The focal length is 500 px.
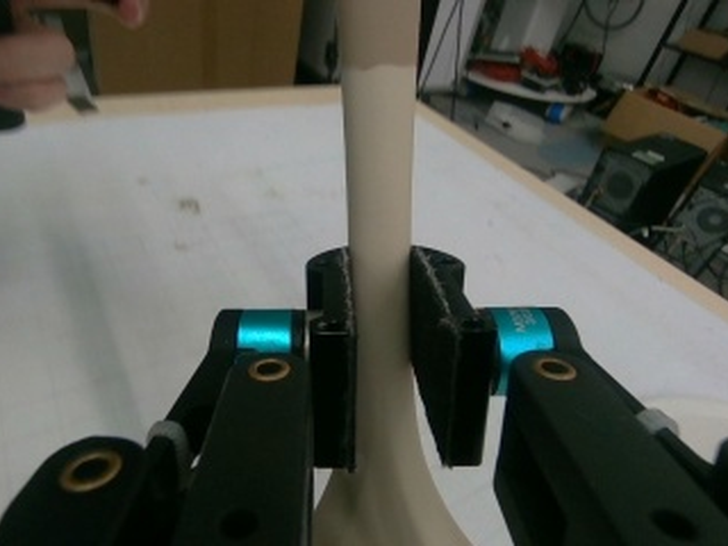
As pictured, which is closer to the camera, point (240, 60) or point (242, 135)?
point (242, 135)

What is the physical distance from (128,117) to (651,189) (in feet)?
5.215

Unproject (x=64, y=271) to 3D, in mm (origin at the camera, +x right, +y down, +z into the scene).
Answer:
(-192, -1, 303)

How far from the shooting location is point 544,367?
7.0 cm

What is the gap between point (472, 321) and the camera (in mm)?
73

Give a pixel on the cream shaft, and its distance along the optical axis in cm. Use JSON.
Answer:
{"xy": [381, 192], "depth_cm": 8.4}

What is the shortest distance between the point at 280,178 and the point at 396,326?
1.242 ft

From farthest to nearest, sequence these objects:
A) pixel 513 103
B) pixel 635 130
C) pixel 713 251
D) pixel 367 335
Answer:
pixel 513 103
pixel 635 130
pixel 713 251
pixel 367 335

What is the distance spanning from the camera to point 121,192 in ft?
1.257

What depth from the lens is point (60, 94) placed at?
0.204 m

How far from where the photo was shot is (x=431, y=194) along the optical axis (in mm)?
477

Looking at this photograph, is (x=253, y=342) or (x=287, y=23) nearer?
(x=253, y=342)

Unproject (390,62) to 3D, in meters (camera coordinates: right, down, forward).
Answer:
(0.004, -0.035, 0.082)

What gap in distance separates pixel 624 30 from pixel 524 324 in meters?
3.616

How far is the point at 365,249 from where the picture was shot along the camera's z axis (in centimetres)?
8.6

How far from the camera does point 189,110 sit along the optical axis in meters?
0.555

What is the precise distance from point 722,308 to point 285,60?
188.4cm

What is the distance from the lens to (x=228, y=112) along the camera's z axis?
539mm
